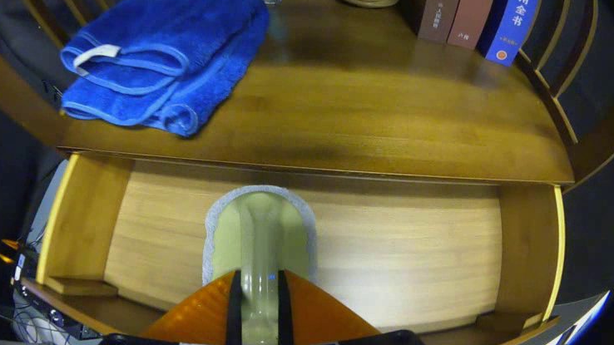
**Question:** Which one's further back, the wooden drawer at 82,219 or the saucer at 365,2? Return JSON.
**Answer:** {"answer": "saucer"}

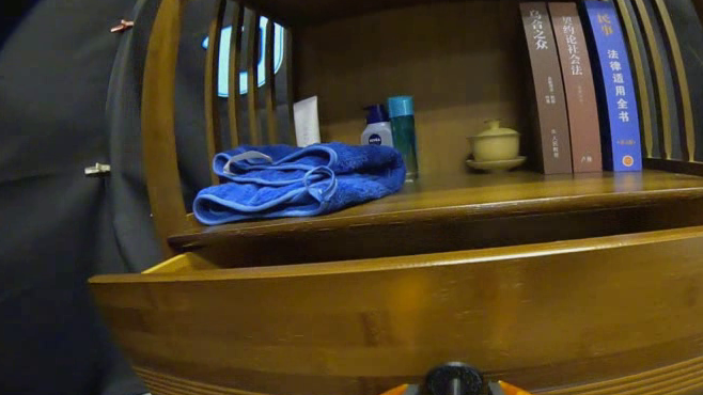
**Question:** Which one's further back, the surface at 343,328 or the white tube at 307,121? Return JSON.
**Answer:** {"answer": "white tube at 307,121"}

